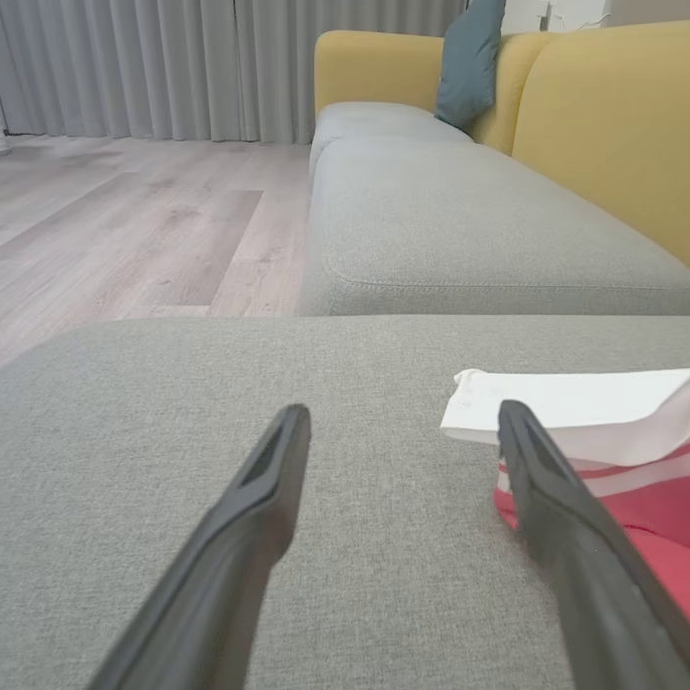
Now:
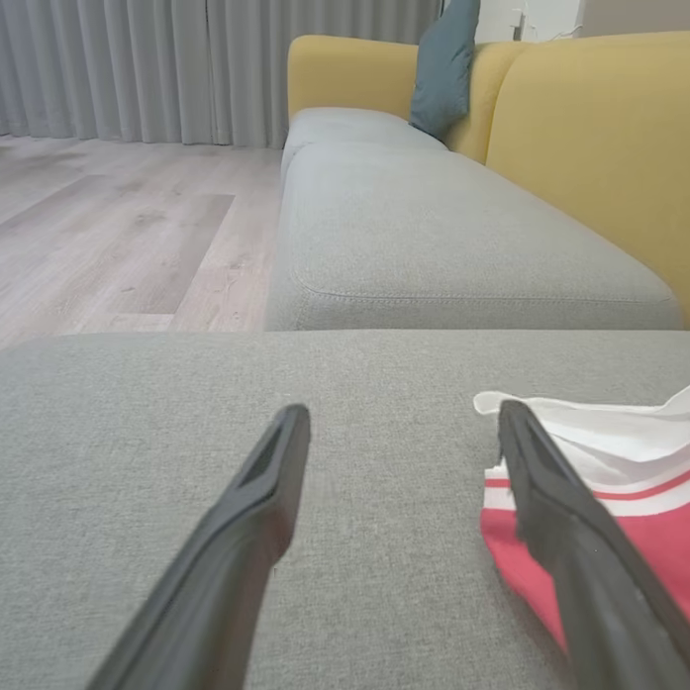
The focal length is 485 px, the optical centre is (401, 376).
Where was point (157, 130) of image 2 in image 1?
[188, 127]
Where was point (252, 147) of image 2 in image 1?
[280, 143]
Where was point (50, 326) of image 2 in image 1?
[93, 317]
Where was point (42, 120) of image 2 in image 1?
[77, 120]
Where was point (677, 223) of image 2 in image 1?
out of view
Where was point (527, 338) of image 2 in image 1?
[552, 321]
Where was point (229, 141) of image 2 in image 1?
[256, 137]
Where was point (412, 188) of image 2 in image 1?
[439, 180]
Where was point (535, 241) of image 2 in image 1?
[560, 230]
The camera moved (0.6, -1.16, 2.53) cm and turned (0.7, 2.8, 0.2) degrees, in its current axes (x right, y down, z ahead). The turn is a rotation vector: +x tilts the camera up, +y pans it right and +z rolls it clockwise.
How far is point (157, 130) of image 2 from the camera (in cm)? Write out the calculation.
Same point in image 1: (188, 127)
Lens distortion: small
Without the rotation = (188, 127) rotated by (-0.7, -2.8, -0.2) degrees = (160, 130)
Parallax in x = 160 - 157 = 3 px, too small to triangulate
Depth by eye: about 320.5 cm
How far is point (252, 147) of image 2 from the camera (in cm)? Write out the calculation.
Same point in image 1: (280, 143)
Lens distortion: small
Without the rotation = (280, 143) rotated by (-0.7, -2.8, -0.2) degrees = (254, 148)
Parallax in x = 254 - 252 = 2 px, too small to triangulate
Depth by eye: about 336.8 cm
